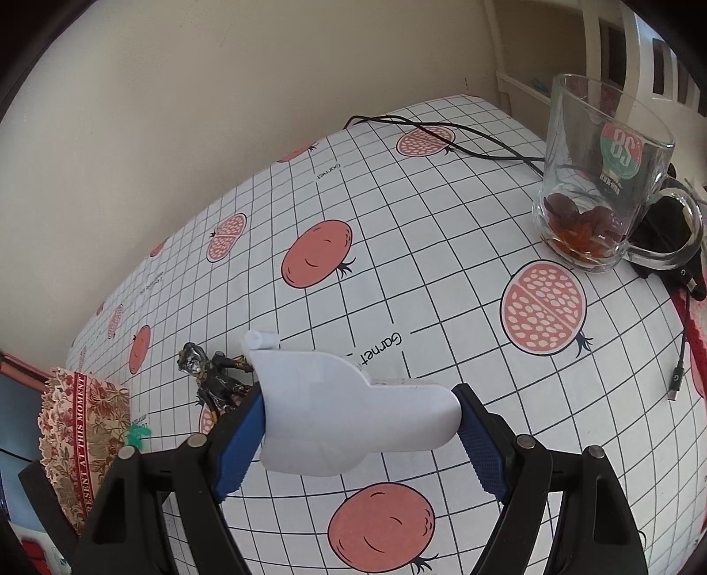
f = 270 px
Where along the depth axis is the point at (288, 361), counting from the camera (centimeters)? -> 10.3 centimeters
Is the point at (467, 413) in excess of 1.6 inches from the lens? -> Yes
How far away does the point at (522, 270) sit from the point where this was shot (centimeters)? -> 16.1 centimeters
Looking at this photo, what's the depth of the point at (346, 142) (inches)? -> 11.5 inches
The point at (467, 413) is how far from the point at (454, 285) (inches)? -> 4.0 inches
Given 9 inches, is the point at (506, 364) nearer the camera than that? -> Yes
